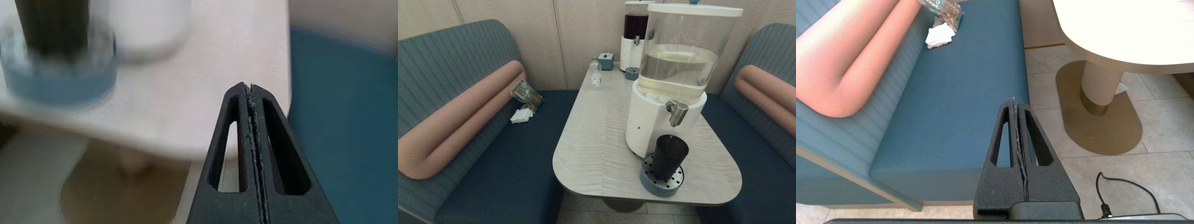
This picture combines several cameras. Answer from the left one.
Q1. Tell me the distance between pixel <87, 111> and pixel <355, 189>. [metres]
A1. I'd say 0.655 m.

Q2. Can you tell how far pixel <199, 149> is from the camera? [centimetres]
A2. Depth: 34.8 cm.

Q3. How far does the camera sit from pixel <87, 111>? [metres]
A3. Depth: 0.366 m.

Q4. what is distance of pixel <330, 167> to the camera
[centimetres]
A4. Its depth is about 79.2 cm.

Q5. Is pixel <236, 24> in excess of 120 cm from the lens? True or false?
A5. false

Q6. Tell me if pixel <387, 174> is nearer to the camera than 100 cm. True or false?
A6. true

